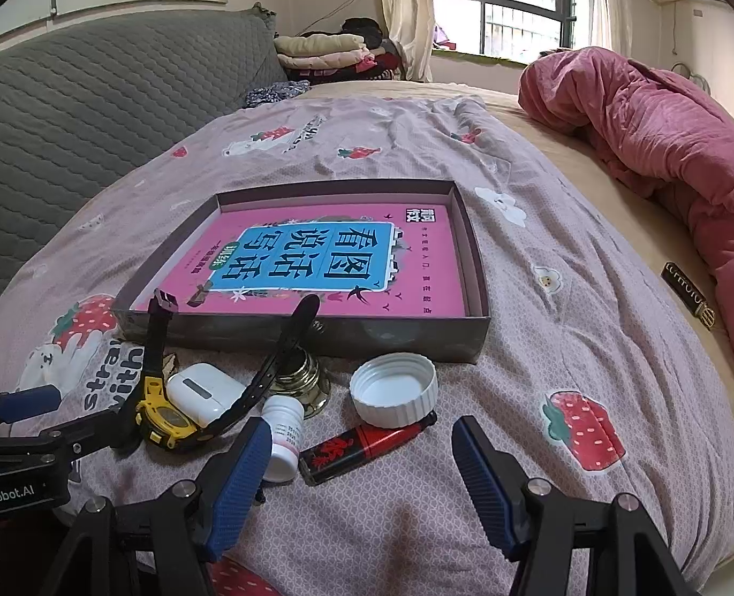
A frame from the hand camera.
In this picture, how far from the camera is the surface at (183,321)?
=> Its depth is about 8.4 in.
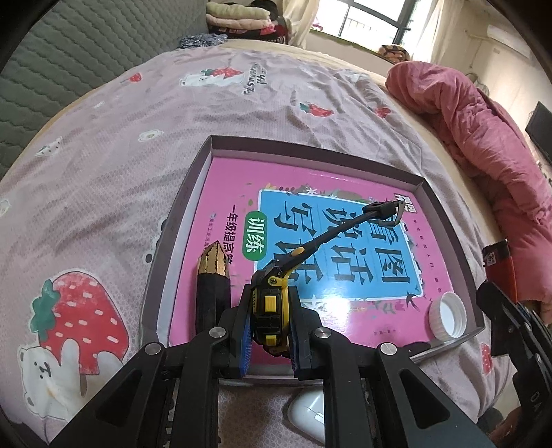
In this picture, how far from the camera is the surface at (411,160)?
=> Its depth is about 14.1 in.
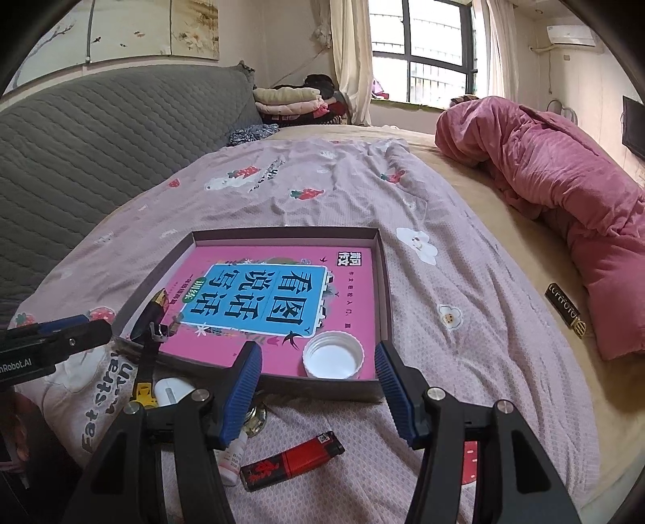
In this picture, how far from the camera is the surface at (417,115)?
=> Its depth is about 86.8 in.
